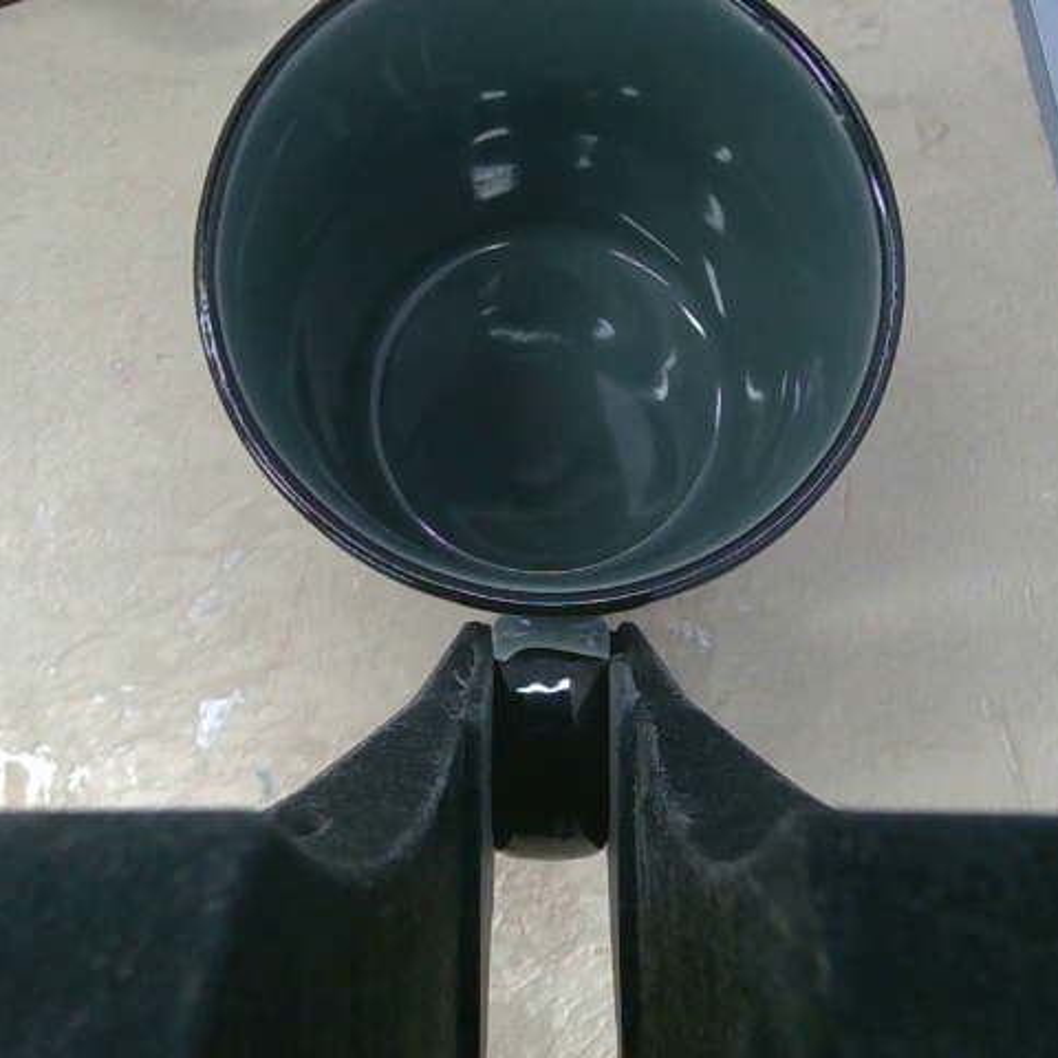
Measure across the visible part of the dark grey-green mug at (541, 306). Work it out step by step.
Actual size ≈ 8.7 cm
Endpoints: (199, 306), (900, 306)
Size in the image = 900 - 199 = 701 px
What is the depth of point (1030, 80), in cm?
24.3
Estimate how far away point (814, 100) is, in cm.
12.8
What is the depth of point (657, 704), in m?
0.107
